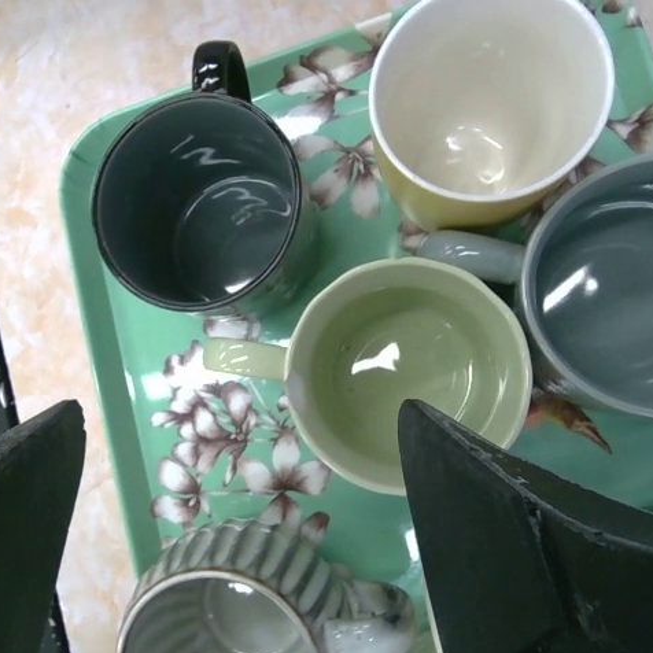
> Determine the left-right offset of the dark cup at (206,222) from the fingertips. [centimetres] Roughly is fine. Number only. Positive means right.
-2
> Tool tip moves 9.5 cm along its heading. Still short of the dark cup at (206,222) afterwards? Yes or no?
yes
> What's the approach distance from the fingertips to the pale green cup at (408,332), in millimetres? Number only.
111
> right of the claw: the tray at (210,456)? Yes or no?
no
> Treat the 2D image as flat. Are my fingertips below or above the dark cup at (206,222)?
below
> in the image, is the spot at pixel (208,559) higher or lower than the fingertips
lower
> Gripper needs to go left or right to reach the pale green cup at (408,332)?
right
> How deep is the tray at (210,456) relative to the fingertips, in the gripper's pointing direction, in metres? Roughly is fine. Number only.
0.08
